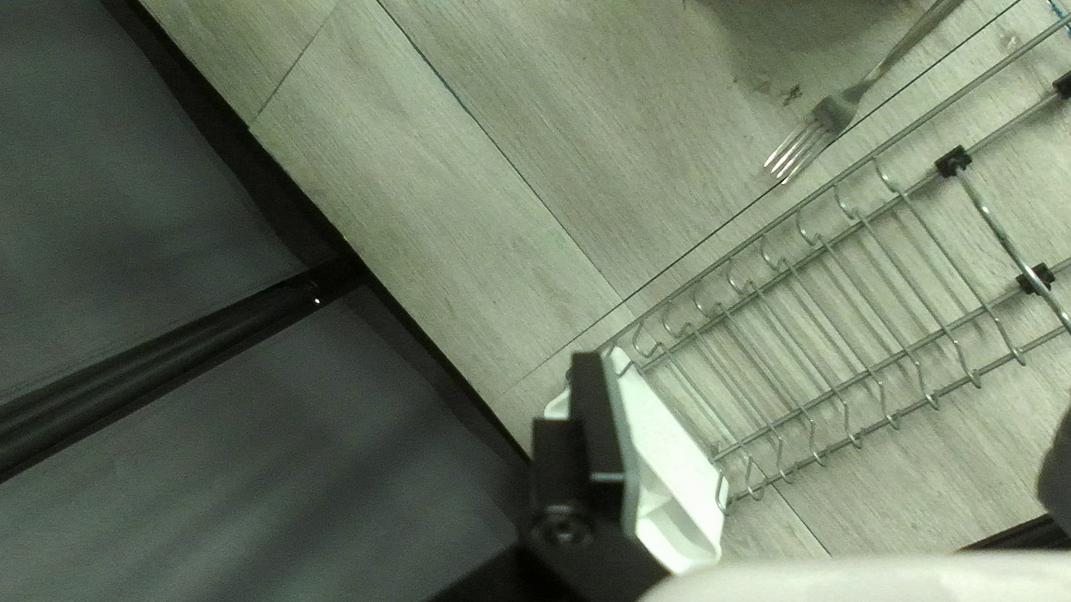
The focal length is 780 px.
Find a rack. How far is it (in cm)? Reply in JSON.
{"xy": [848, 317], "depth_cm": 53.8}
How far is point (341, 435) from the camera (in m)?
0.625
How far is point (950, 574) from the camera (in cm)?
7.9
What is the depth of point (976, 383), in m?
0.522
